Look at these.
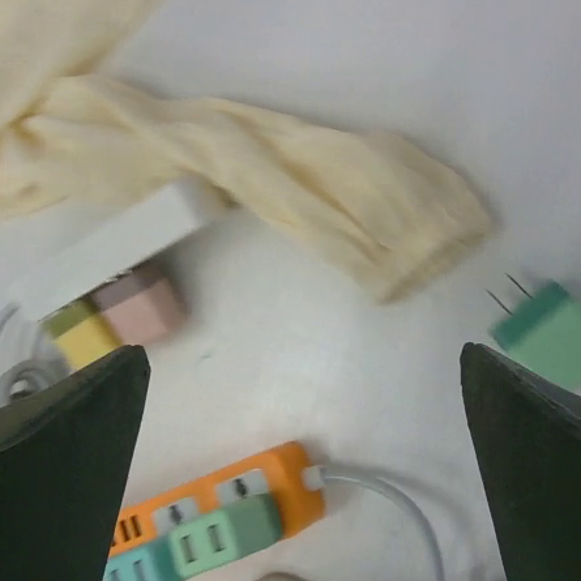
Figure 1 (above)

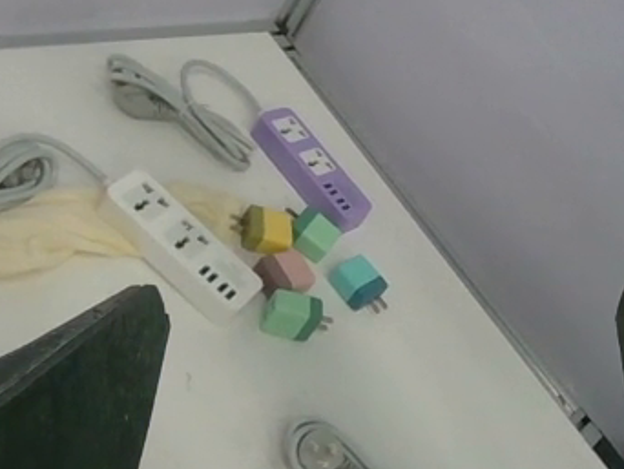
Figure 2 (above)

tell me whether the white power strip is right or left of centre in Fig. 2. left
